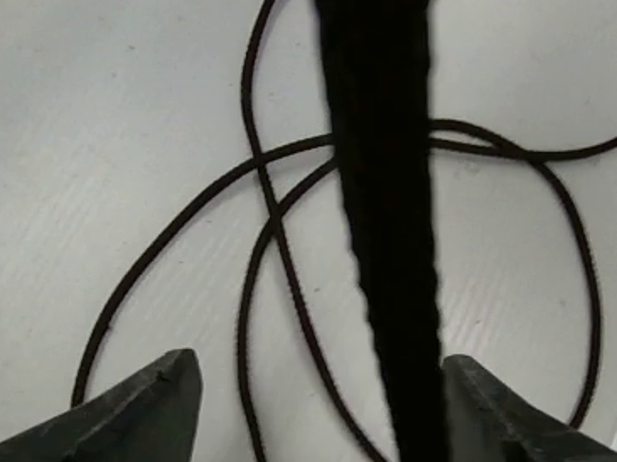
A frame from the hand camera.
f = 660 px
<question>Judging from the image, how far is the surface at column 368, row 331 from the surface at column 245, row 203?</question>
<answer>About 7.0 cm</answer>
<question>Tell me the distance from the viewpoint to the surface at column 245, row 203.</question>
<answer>About 26.7 cm</answer>
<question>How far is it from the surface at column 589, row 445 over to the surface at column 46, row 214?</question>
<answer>About 22.3 cm</answer>
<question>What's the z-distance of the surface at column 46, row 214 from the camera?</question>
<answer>About 25.8 cm</answer>
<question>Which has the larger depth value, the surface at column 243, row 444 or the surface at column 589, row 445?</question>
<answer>The surface at column 243, row 444</answer>
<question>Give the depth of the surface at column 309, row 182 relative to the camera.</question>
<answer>About 26.9 cm</answer>
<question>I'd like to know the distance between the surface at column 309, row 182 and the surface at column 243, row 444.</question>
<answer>About 10.5 cm</answer>
